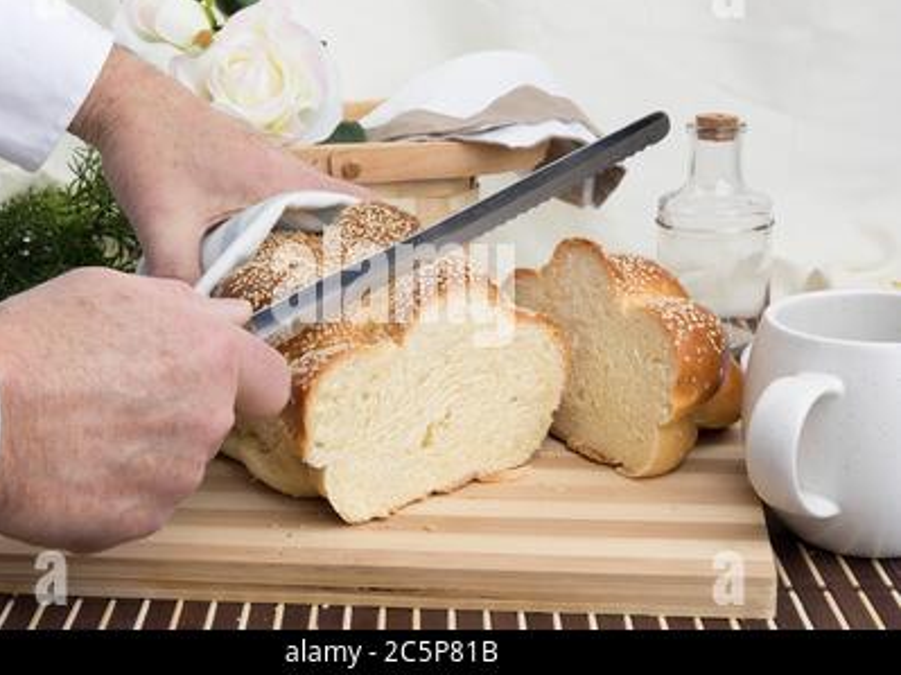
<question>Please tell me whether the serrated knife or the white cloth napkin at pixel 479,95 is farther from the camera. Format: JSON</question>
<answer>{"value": "white cloth napkin"}</answer>
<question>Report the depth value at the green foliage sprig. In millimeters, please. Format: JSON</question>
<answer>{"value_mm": 1257}</answer>
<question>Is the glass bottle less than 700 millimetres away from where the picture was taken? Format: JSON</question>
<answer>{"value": false}</answer>
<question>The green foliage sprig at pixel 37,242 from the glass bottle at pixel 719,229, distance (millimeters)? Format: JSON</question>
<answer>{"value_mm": 358}</answer>
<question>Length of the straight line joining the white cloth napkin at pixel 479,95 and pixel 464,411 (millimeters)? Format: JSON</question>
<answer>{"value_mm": 261}</answer>
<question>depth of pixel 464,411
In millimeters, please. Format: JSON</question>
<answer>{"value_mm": 1116}</answer>
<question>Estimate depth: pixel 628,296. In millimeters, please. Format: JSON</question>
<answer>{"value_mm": 1129}</answer>
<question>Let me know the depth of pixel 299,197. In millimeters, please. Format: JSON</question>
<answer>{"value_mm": 1119}</answer>
